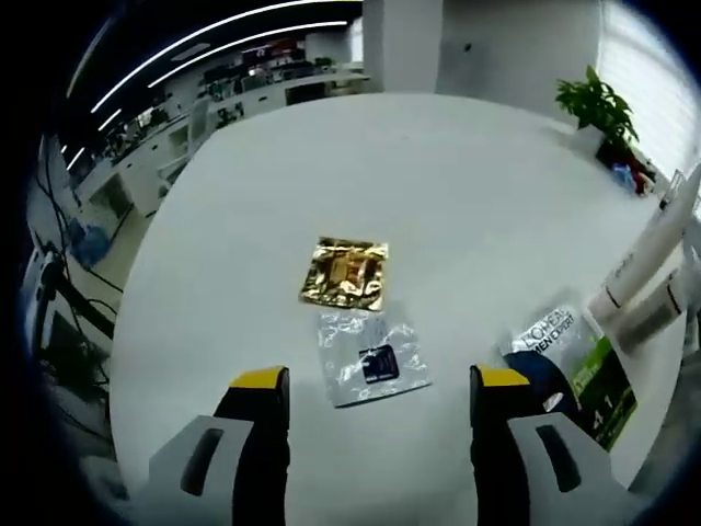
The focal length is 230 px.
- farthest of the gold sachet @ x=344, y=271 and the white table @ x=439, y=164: the white table
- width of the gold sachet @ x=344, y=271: 61 millimetres
